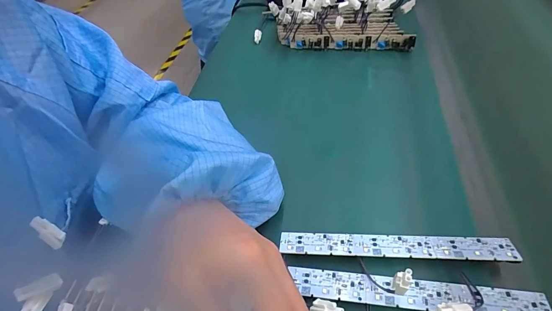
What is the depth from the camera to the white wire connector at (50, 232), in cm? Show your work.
Edges: (31, 220), (63, 243)
True size across the line of sight: about 2.8 cm
Apparent size = sqrt((63 - 31)^2 + (243 - 220)^2) = 39 px
Focal length: about 330 px
Distance from the camera = focal length * true size / apparent size = 330 * 2.8 / 39 = 23.7 cm
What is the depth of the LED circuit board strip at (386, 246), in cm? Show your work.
Edges: (279, 241), (518, 250)
True size across the line of sight: about 20.2 cm
Apparent size = sqrt((518 - 279)^2 + (250 - 241)^2) = 239 px
Distance from the camera = focal length * true size / apparent size = 330 * 20.2 / 239 = 27.9 cm
